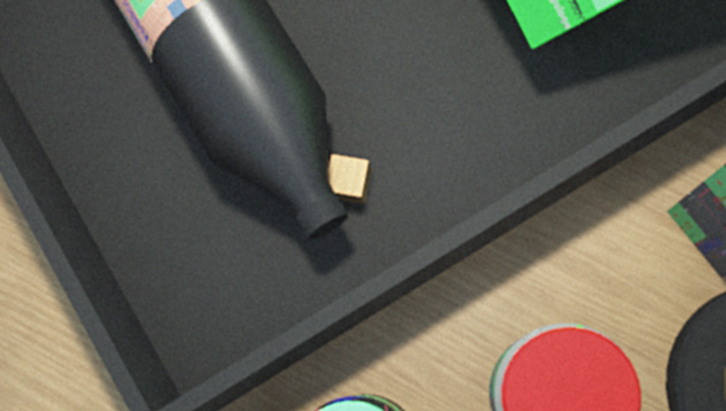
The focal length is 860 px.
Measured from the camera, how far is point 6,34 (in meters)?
0.660

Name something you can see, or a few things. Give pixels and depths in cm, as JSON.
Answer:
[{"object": "cube", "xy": [350, 178], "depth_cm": 58.3}, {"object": "jar", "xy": [566, 395], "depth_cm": 44.8}, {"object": "bottle", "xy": [220, 52], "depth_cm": 54.3}]

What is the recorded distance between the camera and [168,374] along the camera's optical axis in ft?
1.953

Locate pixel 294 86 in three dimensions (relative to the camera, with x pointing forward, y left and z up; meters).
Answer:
(0.544, 0.043, 0.074)

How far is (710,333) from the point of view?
1.739ft

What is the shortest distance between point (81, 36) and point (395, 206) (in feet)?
0.875

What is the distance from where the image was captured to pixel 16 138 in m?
0.596

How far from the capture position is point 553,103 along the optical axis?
1.979 feet

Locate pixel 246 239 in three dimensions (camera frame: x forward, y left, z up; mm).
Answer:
(609, 82, -24)

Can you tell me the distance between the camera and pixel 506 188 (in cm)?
59.5

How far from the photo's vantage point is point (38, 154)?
2.032ft

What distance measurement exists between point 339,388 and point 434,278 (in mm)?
100

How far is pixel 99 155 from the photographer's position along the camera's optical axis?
63.3 centimetres
